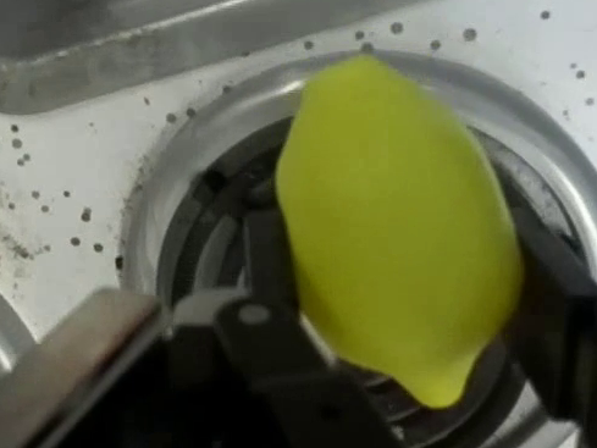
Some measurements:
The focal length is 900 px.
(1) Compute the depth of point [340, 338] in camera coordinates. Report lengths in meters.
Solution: 0.143 meters
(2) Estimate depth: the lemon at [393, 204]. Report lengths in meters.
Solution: 0.140 meters
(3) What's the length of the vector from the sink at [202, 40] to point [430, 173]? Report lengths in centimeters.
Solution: 10.4 centimeters
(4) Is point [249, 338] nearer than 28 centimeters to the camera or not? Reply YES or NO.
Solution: YES
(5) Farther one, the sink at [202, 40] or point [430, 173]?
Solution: The sink at [202, 40]
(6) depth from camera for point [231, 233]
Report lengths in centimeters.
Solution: 22.8 centimeters
